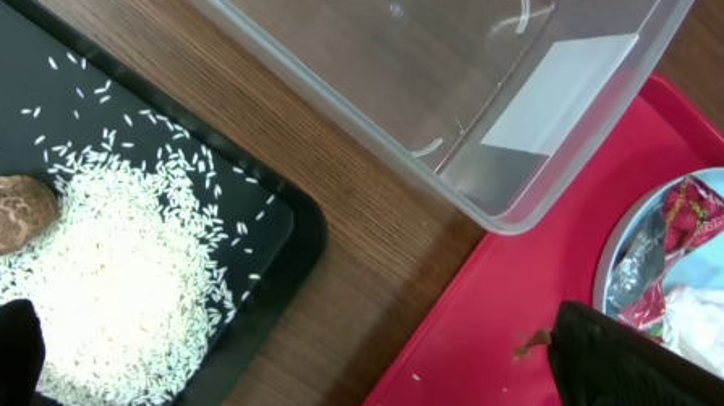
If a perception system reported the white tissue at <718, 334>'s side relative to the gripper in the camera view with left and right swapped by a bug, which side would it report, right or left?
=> left
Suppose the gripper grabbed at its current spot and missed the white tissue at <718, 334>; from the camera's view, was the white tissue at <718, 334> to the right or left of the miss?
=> right
